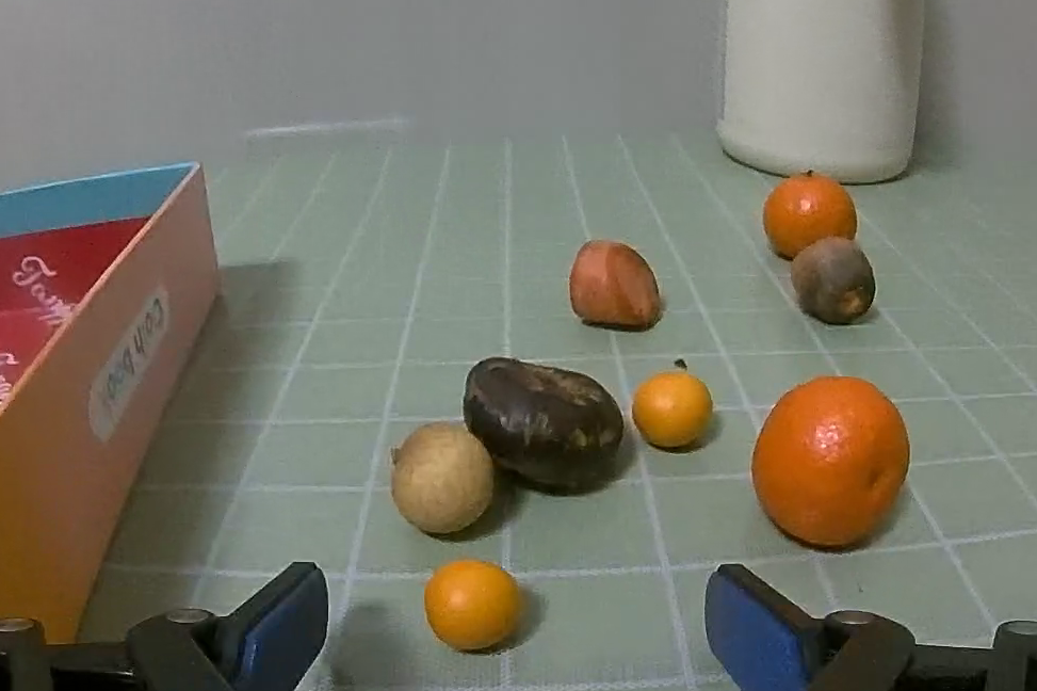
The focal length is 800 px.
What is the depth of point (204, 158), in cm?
56.8
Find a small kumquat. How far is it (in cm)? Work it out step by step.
Pixel: (473, 605)
Edge pixels: (424, 606), (524, 606)
Size in pixels = 524 - 424 = 100 px
True size ~ 2.1 cm
Depth = focal length * true size / size in pixels = 800 * 2.1 / 100 = 16.8 cm
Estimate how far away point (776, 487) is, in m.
0.177
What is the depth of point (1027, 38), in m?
0.491
